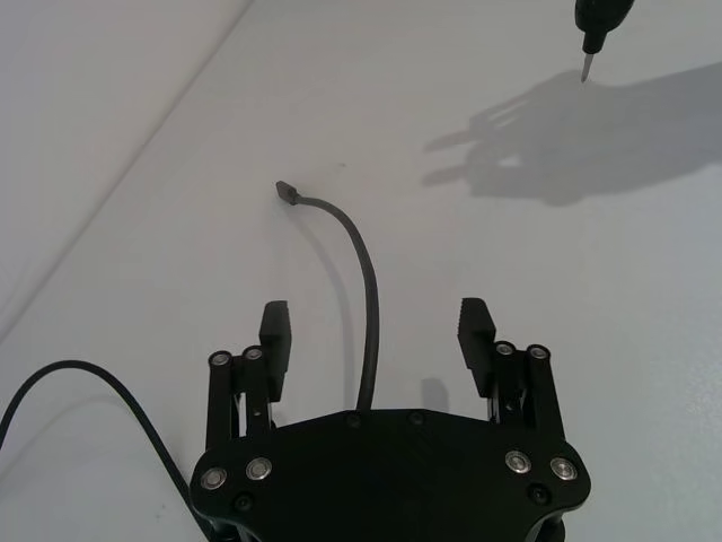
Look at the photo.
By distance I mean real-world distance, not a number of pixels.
How far does pixel [441, 448] sit from pixel [142, 218]? No need to be exact. -> ~402 millimetres.
What depth would a depth sensor at the camera report for pixel [165, 360]? No need to be exact. -> ~310 millimetres.
is pixel [76, 261] behind pixel [441, 448] depth-wise -> Yes.
which one is more distant pixel [370, 172] or pixel [117, 164] -> Pixel [117, 164].
Calculate the distance from pixel [95, 248] to pixel [117, 164]. No need to be exact. -> ~117 millimetres.
Estimate the distance from the camera to pixel [142, 218]. No need to be exact. -> ~426 millimetres.
